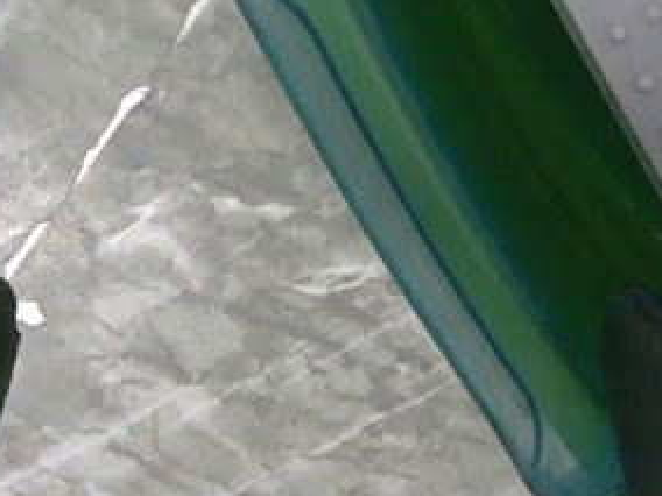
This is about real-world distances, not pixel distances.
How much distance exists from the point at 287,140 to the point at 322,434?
0.073 m

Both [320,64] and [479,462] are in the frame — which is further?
[479,462]

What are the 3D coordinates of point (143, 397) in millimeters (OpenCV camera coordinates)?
(-46, 36, 250)

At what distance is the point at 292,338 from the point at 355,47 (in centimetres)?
12.0

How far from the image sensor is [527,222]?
0.491 ft

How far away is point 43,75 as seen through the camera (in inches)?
9.09

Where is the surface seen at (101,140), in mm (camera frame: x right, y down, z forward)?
(-53, -25, 234)

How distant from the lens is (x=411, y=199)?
0.466ft

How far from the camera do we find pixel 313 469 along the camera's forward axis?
0.253m

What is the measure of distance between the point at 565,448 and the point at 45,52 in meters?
0.148

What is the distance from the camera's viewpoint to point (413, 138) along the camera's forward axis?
0.454ft

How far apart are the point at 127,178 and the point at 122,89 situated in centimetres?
2.1

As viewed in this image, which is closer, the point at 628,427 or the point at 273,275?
the point at 628,427

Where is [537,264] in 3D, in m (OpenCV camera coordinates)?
(0.030, 0.002, 0.147)

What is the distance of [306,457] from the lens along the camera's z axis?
0.252 m

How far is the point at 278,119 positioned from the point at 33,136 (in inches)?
2.26

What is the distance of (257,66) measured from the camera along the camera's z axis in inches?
8.96

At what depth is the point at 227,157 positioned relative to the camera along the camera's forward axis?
0.234 metres

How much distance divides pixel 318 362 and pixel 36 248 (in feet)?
0.238

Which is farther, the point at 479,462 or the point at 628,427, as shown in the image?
the point at 479,462

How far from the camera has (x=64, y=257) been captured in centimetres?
24.2
